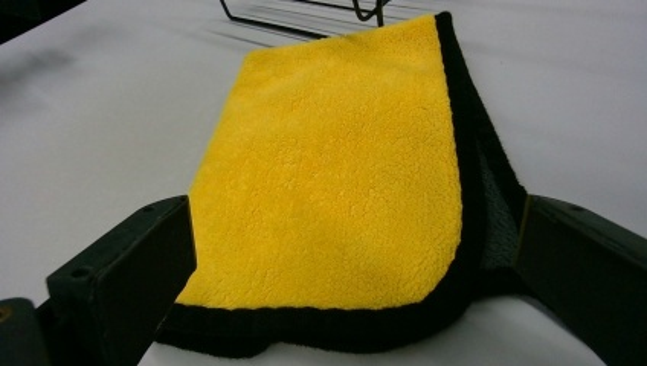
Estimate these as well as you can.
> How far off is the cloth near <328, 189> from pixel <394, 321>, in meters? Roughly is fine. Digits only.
0.07
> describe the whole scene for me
A fluffy yellow cloth with black edging lies folded on a pale, whitish surface. Dark gripper fingers come in from the left and right. Part of a black wire frame shows behind the cloth at the top.
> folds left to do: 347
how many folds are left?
347 folds left.
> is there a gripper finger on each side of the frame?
Yes, a dark finger comes in from both the left and the right.
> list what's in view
A yellow cloth with black trim, two dark gripper fingers, part of a black wire frame and a pale surface.
